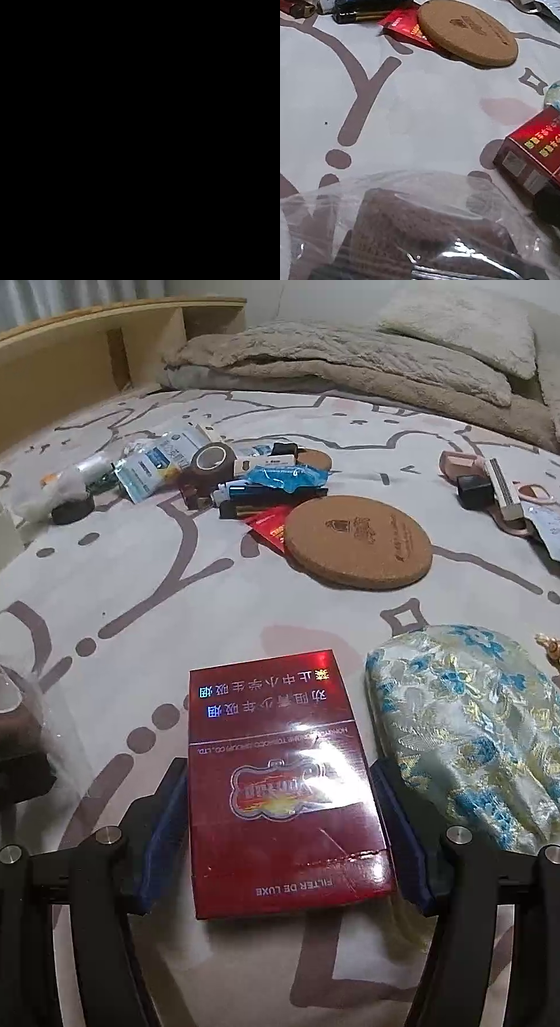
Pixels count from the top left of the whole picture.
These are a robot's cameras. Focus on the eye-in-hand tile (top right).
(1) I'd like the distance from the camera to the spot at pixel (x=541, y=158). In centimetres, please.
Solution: 15.9 cm
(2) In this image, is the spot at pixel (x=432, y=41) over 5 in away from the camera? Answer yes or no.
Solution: yes
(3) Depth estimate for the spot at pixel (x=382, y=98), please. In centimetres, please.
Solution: 20.0 cm
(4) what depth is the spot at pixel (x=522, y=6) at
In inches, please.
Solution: 14.7 in
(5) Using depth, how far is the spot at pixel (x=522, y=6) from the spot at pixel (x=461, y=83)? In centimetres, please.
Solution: 22.1 cm
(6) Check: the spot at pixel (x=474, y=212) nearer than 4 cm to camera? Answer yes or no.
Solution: no
